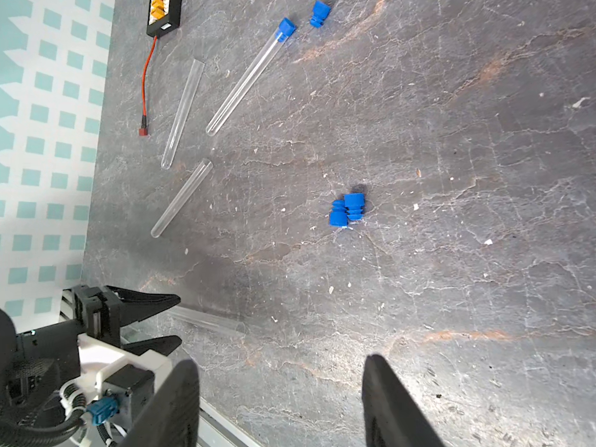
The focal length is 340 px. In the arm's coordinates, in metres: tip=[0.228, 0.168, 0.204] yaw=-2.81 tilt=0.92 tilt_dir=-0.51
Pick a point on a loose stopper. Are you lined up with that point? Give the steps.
Loose stopper: at (320, 13)
Going straight down, the gripper lands at: (461, 310)
Offset right in the image ≈ -0.103 m
Offset up in the image ≈ 0.252 m
Image right, in the arm's axes = (cos(yaw), sin(yaw)) = (cos(-2.81), sin(-2.81)) = (-0.946, -0.326)
Image up, in the arm's axes = (-sin(yaw), cos(yaw)) = (0.326, -0.946)
Move = offset right * image right + offset up * image up = -0.103 * (-0.946, -0.326) + 0.252 * (0.326, -0.946) = (0.180, -0.205) m
New position = tip + move = (0.228, 0.168) + (0.180, -0.205) = (0.408, -0.037) m
Length of the move = sqrt(0.180^2 + (-0.205)^2) = 0.273 m
Lined up (within 0.02 m)? 0.273 >= 0.02, so no
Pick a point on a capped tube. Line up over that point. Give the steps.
Capped tube: at (248, 77)
Going straight down, the gripper lands at: (461, 310)
Offset right in the image ≈ -0.212 m
Offset up in the image ≈ 0.229 m
Image right, in the arm's axes = (cos(yaw), sin(yaw)) = (cos(-2.81), sin(-2.81)) = (-0.946, -0.326)
Image up, in the arm's axes = (-sin(yaw), cos(yaw)) = (0.326, -0.946)
Move = offset right * image right + offset up * image up = -0.212 * (-0.946, -0.326) + 0.229 * (0.326, -0.946) = (0.275, -0.148) m
New position = tip + move = (0.228, 0.168) + (0.275, -0.148) = (0.503, 0.020) m
Length of the move = sqrt(0.275^2 + (-0.148)^2) = 0.312 m
Lined up to begin with (within 0.02 m)? 0.312 >= 0.02, so no
